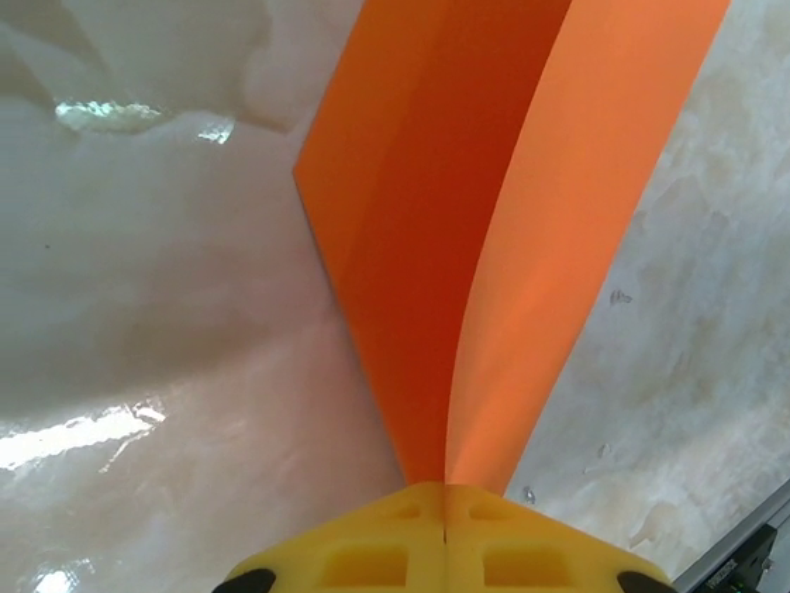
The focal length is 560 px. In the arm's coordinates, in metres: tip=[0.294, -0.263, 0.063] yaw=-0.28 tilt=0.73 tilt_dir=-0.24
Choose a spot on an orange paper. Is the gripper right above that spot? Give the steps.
Orange paper: at (502, 103)
Spot straight below the gripper: (303, 392)
Error right in the picture ≈ 0.021 m
Error up in the picture ≈ 0.063 m
Picture right, in the arm's axes = (cos(yaw), sin(yaw)) = (cos(-0.28), sin(-0.28)) = (0.961, -0.276)
Picture up, in the arm's axes = (-sin(yaw), cos(yaw)) = (0.276, 0.961)
Move = error right · picture right + error up · picture up = 0.021 · (0.961, -0.276) + 0.063 · (0.276, 0.961) = (0.038, 0.055) m
Target = tip + move = (0.294, -0.263) + (0.038, 0.055) = (0.332, -0.208) m
Distance to move = √(0.038² + 0.055²) = 0.067 m
Lined up (within 0.02 m)? 0.067 ≥ 0.02, so no
